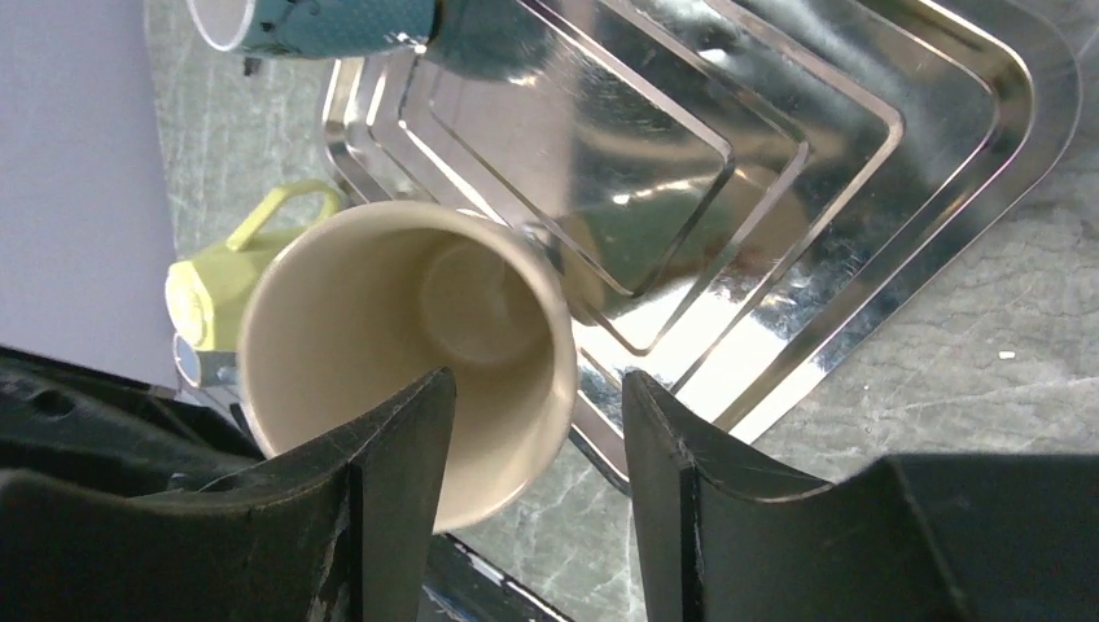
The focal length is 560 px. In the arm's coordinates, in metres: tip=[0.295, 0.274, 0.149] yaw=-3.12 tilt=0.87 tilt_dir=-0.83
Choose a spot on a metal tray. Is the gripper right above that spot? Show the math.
Metal tray: at (749, 156)
Where the gripper would land: (734, 289)
Error right in the image ~ 0.001 m
Error up in the image ~ 0.057 m
Image right, in the arm's axes = (cos(yaw), sin(yaw)) = (cos(-3.12), sin(-3.12)) = (-1.000, -0.022)
Image up, in the arm's axes = (-sin(yaw), cos(yaw)) = (0.022, -1.000)
Move = error right * image right + error up * image up = 0.001 * (-1.000, -0.022) + 0.057 * (0.022, -1.000) = (0.000, -0.057) m
Target = tip + move = (0.295, 0.274) + (0.000, -0.057) = (0.295, 0.217) m
Distance to move = sqrt(0.000**2 + (-0.057)**2) = 0.057 m
Lined up (within 0.02 m)? 0.057 >= 0.02, so no
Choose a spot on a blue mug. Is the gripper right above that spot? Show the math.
Blue mug: at (265, 29)
Where the gripper would land: (734, 289)
Error right in the image ~ -0.182 m
Error up in the image ~ 0.113 m
Image right, in the arm's axes = (cos(yaw), sin(yaw)) = (cos(-3.12), sin(-3.12)) = (-1.000, -0.022)
Image up, in the arm's axes = (-sin(yaw), cos(yaw)) = (0.022, -1.000)
Move = error right * image right + error up * image up = -0.182 * (-1.000, -0.022) + 0.113 * (0.022, -1.000) = (0.184, -0.109) m
Target = tip + move = (0.295, 0.274) + (0.184, -0.109) = (0.479, 0.165) m
Distance to move = sqrt(0.184**2 + (-0.109)**2) = 0.214 m
Lined up (within 0.02 m)? 0.214 >= 0.02, so no
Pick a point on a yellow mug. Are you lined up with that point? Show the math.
Yellow mug: at (211, 279)
Where the gripper would land: (734, 289)
Error right in the image ~ -0.278 m
Error up in the image ~ -0.013 m
Image right, in the arm's axes = (cos(yaw), sin(yaw)) = (cos(-3.12), sin(-3.12)) = (-1.000, -0.022)
Image up, in the arm's axes = (-sin(yaw), cos(yaw)) = (0.022, -1.000)
Move = error right * image right + error up * image up = -0.278 * (-1.000, -0.022) + (-0.013) * (0.022, -1.000) = (0.278, 0.019) m
Target = tip + move = (0.295, 0.274) + (0.278, 0.019) = (0.573, 0.293) m
Distance to move = sqrt(0.278**2 + 0.019**2) = 0.279 m
Lined up (within 0.02 m)? 0.279 >= 0.02, so no
